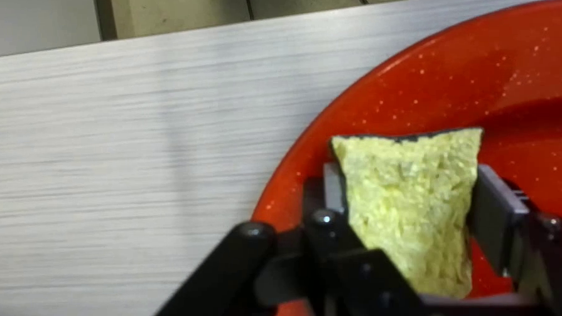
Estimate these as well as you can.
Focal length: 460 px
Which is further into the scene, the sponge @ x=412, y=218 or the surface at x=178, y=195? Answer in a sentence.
Checking the sponge @ x=412, y=218 against the surface at x=178, y=195, the farther from the camera turns out to be the surface at x=178, y=195.

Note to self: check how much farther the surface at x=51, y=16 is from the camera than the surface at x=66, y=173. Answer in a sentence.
The surface at x=51, y=16 is more remote from the camera than the surface at x=66, y=173 by 75.1 cm.

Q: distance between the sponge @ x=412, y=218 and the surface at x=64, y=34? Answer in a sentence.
The distance from the sponge @ x=412, y=218 to the surface at x=64, y=34 is 103.2 cm.

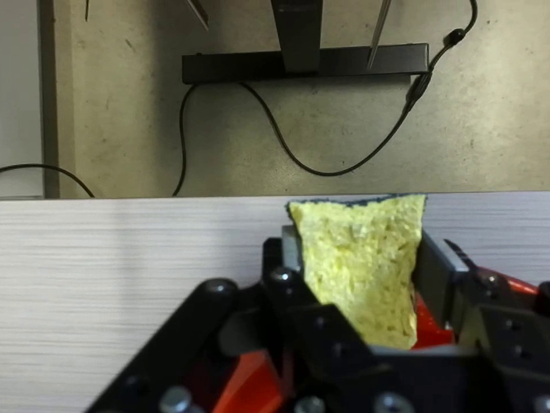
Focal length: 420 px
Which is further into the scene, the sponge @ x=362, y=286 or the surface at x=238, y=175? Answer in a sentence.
Checking the sponge @ x=362, y=286 against the surface at x=238, y=175, the farther from the camera turns out to be the surface at x=238, y=175.

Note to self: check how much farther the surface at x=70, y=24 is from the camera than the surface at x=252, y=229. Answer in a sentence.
The surface at x=70, y=24 is more remote from the camera than the surface at x=252, y=229 by 94.2 cm.

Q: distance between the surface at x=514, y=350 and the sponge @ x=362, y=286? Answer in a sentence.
The distance from the surface at x=514, y=350 to the sponge @ x=362, y=286 is 6.7 cm.

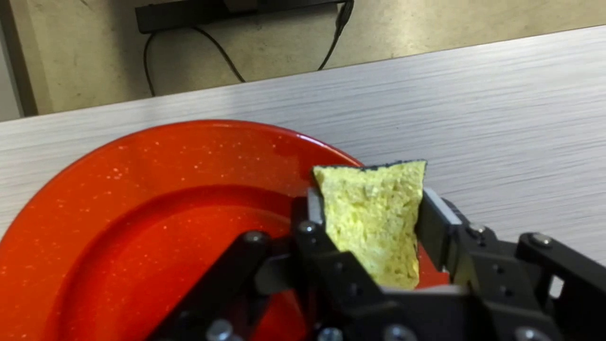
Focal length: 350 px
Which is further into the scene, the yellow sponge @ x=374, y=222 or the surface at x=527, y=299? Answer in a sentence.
Checking the yellow sponge @ x=374, y=222 against the surface at x=527, y=299, the farther from the camera turns out to be the yellow sponge @ x=374, y=222.

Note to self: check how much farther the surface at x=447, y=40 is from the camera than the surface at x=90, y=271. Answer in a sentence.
The surface at x=447, y=40 is more remote from the camera than the surface at x=90, y=271 by 90.9 cm.

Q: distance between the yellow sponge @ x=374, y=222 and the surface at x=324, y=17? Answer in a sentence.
The distance from the yellow sponge @ x=374, y=222 to the surface at x=324, y=17 is 103.1 cm.

